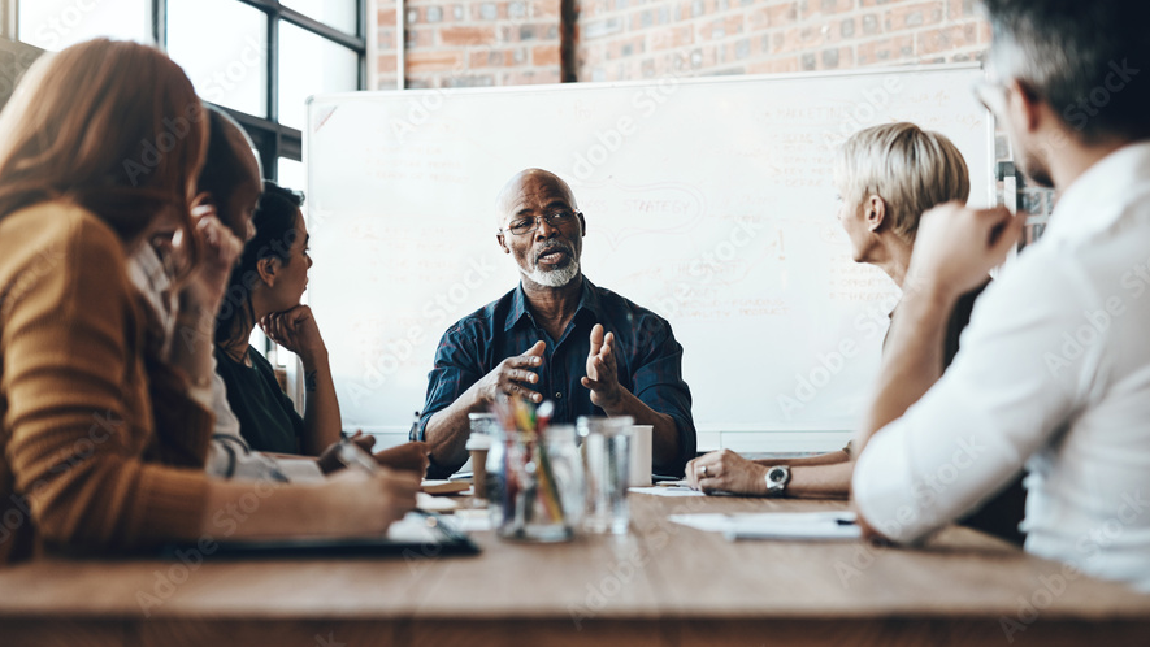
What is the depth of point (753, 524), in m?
1.224
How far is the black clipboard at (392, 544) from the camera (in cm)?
99.1
